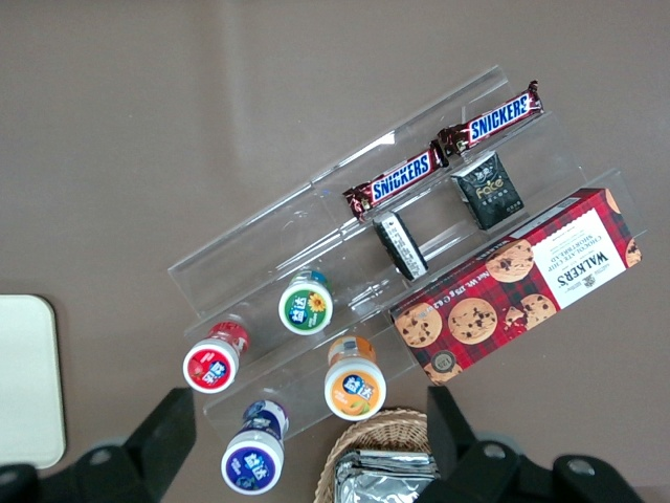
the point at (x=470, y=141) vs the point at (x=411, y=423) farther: the point at (x=411, y=423)
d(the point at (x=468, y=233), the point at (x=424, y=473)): 32.6 centimeters
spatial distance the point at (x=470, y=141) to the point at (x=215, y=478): 58.9 centimeters
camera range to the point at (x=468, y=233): 58.2 centimeters
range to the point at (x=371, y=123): 56.9 centimeters
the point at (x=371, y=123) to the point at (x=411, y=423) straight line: 43.4 centimeters
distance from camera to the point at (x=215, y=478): 62.2 centimeters
